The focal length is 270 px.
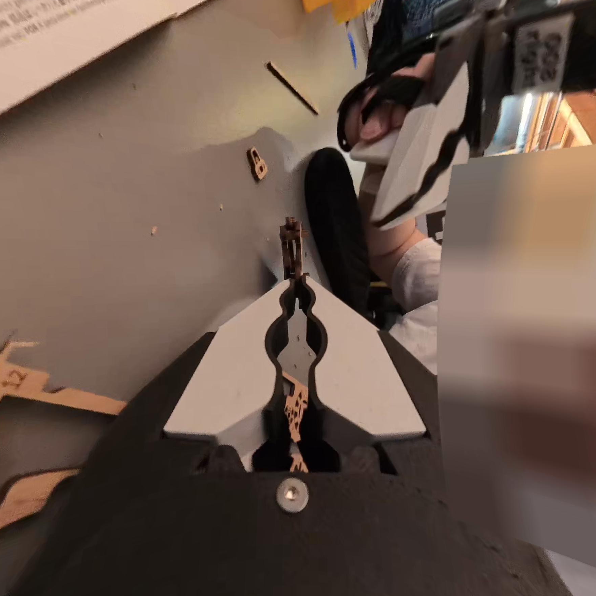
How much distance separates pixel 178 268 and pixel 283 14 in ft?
0.80

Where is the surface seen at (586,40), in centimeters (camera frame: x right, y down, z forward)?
(16.2, -14.5, 15.7)

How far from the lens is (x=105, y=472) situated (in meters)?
0.06

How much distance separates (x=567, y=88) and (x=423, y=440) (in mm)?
245

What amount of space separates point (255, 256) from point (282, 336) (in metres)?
0.07

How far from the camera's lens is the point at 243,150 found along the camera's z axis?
155mm

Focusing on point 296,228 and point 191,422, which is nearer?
point 191,422

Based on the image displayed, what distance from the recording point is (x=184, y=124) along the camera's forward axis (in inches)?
4.57

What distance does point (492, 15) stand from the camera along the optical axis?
0.552ft

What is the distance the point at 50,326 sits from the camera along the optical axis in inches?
2.71

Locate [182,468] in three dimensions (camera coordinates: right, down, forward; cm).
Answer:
(-2.4, 3.6, 5.7)

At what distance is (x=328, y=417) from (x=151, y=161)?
104 millimetres

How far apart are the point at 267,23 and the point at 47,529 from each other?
0.28 metres

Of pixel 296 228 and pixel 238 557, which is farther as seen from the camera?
pixel 296 228

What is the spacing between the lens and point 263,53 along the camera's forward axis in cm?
18.6

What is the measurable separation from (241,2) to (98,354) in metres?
0.21

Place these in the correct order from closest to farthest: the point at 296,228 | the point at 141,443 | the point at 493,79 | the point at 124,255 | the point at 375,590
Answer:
the point at 375,590
the point at 141,443
the point at 124,255
the point at 296,228
the point at 493,79

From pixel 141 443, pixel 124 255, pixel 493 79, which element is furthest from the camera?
pixel 493 79

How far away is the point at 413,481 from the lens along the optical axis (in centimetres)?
5.4

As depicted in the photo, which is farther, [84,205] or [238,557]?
[84,205]

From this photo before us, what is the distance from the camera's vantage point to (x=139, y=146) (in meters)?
0.10

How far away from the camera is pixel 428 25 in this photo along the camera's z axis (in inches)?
53.92

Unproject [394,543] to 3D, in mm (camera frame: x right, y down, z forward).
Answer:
(16, 40, 43)
